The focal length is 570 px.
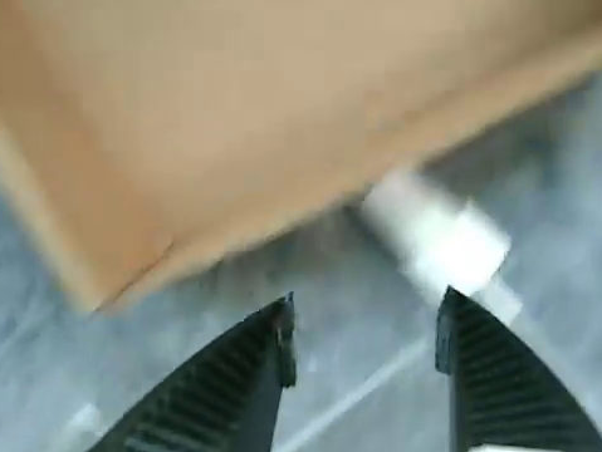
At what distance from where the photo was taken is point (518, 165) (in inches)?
6.21

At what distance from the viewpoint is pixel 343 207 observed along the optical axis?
0.162 m

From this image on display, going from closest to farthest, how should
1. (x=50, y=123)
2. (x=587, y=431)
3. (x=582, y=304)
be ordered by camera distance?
(x=587, y=431) < (x=50, y=123) < (x=582, y=304)

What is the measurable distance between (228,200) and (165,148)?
2.2cm

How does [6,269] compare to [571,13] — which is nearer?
[571,13]

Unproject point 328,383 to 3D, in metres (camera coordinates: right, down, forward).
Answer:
(0.008, 0.048, 0.173)

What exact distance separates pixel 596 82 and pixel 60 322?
0.546 ft

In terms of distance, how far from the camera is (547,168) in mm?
158

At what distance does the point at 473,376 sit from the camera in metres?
0.099

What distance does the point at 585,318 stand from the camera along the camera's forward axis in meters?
0.166

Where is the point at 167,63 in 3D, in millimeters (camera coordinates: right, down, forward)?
(-35, -43, 154)

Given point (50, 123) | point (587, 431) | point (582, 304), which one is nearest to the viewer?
point (587, 431)

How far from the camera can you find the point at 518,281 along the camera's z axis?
0.165m

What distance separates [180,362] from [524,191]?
0.113 m

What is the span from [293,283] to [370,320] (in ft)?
0.084

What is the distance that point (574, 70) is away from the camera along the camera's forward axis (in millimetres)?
113

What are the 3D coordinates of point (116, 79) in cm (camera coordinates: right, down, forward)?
(-4.9, -3.9, 15.5)

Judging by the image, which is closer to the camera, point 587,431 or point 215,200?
point 587,431

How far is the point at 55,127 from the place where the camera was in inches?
5.65

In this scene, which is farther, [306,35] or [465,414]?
[306,35]

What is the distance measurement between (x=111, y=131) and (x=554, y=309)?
0.137m

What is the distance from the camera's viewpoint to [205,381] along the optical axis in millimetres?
102
